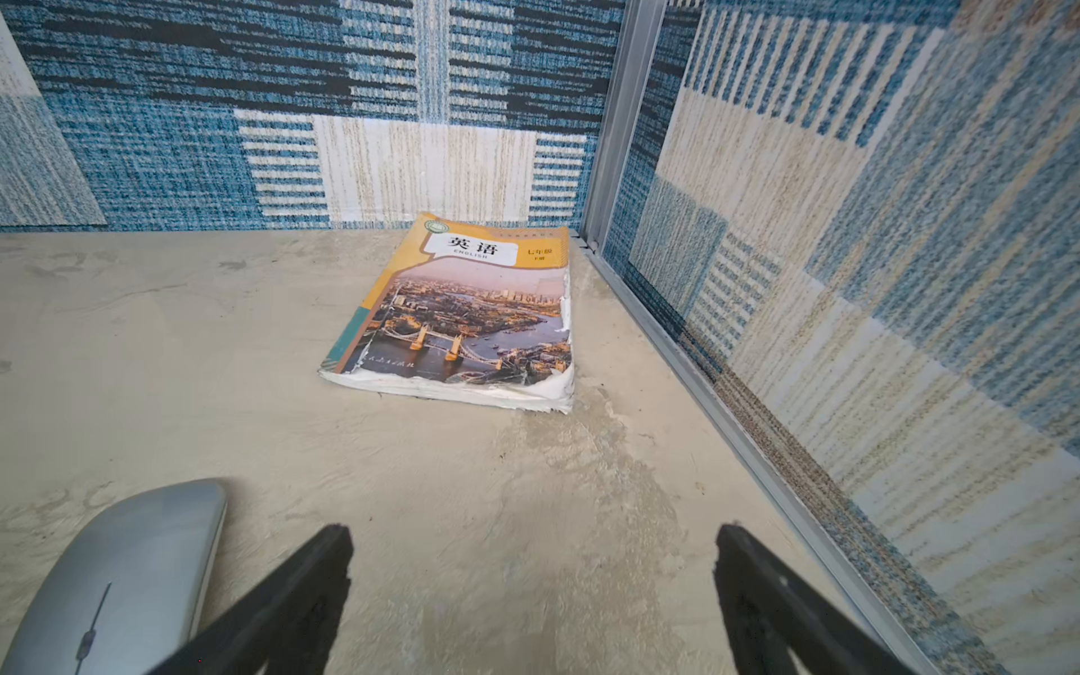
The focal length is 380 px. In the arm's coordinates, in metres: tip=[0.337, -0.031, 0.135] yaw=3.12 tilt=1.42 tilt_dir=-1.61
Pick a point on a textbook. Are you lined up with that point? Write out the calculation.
Textbook: pixel (467, 315)
Going straight down, the gripper lands: below the picture
Gap right in the picture ≈ -0.051 m
Gap up in the picture ≈ 0.235 m
Picture right, in the arm's axes = (cos(yaw), sin(yaw)) = (cos(3.12), sin(3.12)) = (-1.000, 0.022)
Picture up, in the arm's axes = (-sin(yaw), cos(yaw)) = (-0.022, -1.000)
Move = gap right · picture right + gap up · picture up = -0.051 · (-1.000, 0.022) + 0.235 · (-0.022, -1.000) = (0.046, -0.236) m
Target = tip + move = (0.337, -0.031) + (0.046, -0.236) = (0.383, -0.267) m
Distance to move = √(0.046² + (-0.236)²) = 0.240 m
Lined up (within 0.02 m)? 0.240 ≥ 0.02, so no
